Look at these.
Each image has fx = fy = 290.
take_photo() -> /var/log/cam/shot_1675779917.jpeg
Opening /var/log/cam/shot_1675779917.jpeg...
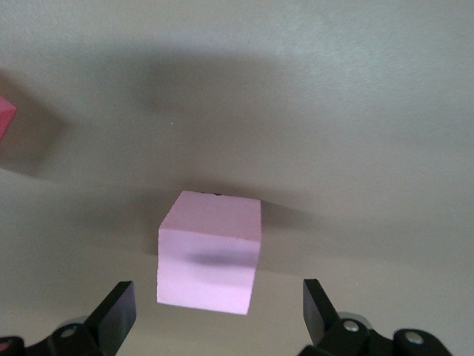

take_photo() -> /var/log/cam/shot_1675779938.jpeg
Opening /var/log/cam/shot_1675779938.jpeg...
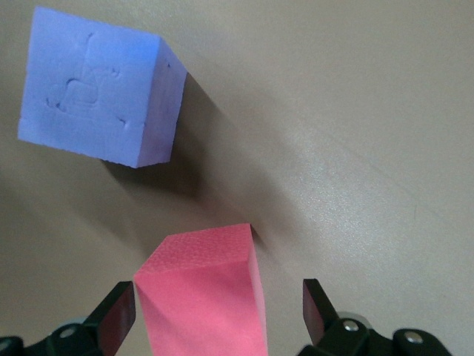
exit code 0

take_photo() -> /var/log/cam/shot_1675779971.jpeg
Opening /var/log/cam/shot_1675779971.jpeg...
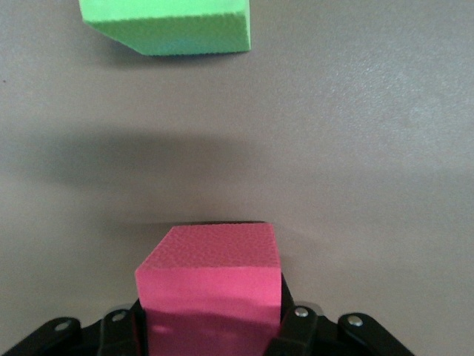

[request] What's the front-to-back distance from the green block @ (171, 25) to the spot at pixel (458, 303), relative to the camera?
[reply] 7.2 cm more distance.
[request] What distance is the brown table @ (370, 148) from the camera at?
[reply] Around 16.3 cm.
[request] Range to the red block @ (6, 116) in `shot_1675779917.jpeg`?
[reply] Looks like 21.5 cm.
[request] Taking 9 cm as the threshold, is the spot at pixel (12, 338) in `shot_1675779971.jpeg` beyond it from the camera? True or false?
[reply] true
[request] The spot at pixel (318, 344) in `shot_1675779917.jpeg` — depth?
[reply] Around 8.9 cm.
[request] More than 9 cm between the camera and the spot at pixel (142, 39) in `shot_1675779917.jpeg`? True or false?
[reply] true
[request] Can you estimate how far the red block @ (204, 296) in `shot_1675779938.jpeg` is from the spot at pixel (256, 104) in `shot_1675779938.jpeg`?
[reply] Just about 11.9 cm.
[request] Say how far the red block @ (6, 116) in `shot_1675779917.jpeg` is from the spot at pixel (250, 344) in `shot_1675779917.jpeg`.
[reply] Approximately 29.8 cm.
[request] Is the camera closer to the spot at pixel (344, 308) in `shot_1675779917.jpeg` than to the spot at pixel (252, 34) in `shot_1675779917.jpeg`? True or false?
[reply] false
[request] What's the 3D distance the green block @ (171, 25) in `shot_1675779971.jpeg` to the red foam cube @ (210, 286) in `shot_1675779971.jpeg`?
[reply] 9.9 cm
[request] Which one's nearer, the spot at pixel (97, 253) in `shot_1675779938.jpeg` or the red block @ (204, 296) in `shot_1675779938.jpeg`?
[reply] The red block @ (204, 296) in `shot_1675779938.jpeg` sits closer.
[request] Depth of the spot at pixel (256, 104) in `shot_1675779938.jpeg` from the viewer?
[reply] Depth: 18.6 cm.
